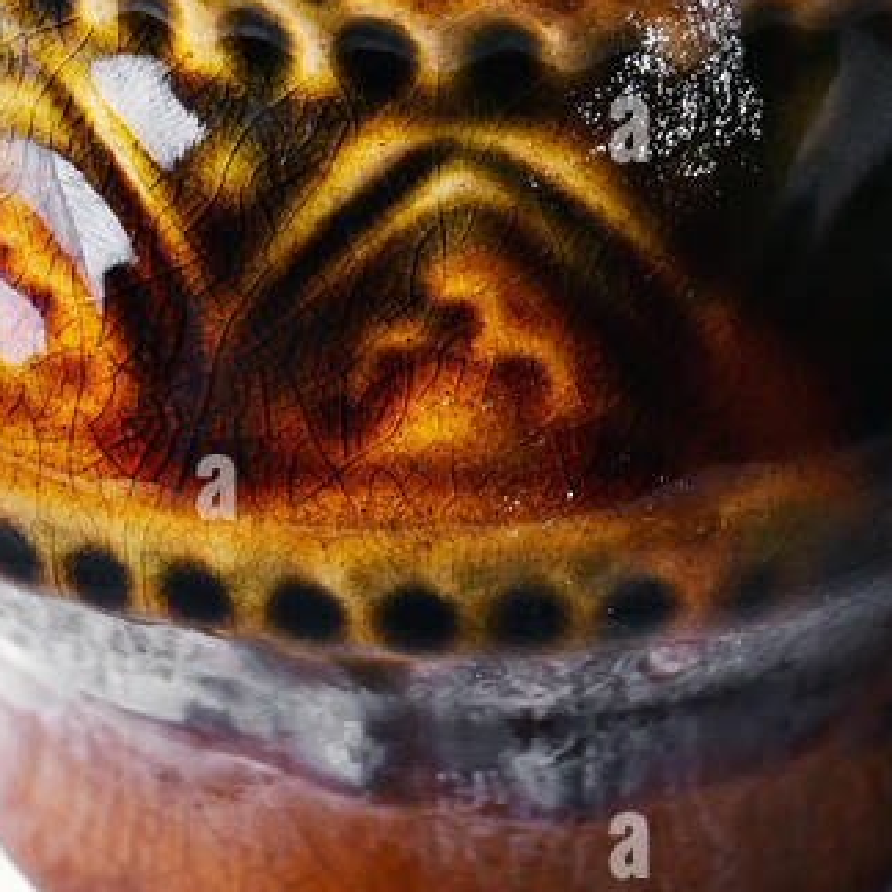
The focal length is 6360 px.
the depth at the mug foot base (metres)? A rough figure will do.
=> 0.40 m
